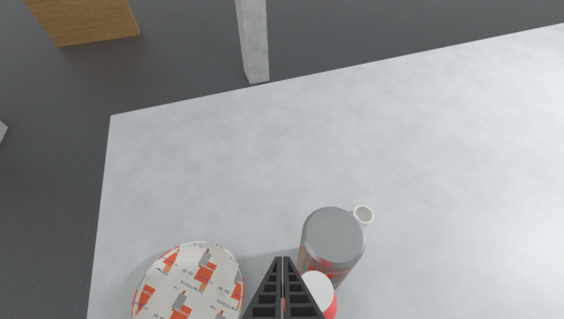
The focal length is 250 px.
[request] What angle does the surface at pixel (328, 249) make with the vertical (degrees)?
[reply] 90
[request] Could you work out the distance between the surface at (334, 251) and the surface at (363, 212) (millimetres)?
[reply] 175
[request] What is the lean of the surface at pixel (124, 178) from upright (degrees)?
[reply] 90
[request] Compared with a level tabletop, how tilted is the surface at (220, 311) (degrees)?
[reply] 0
